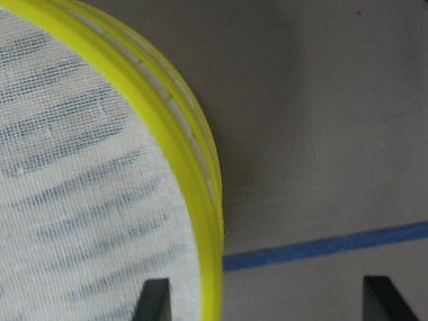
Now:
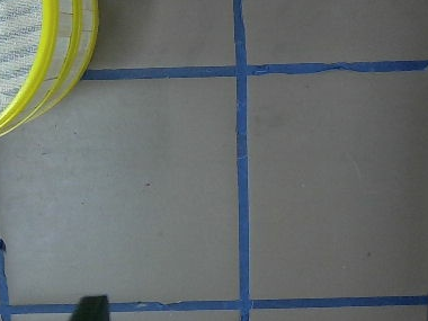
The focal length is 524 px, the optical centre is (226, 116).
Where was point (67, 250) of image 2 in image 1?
out of view
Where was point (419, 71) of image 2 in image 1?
out of view
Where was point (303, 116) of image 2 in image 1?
out of view
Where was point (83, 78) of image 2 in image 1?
hidden
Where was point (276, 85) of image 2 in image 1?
out of view
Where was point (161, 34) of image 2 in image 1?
[327, 184]
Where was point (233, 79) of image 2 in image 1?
out of view
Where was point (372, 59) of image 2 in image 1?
out of view
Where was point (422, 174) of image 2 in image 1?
out of view
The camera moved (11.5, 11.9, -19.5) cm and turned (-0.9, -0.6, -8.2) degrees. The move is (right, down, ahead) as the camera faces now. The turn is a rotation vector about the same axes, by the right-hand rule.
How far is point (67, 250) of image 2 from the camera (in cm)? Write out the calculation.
Same point in image 1: out of view, so can't triangulate
Depth ≈ 52.7 cm
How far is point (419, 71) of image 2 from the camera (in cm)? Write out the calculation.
Same point in image 1: out of view, so can't triangulate
Depth ≈ 49.6 cm
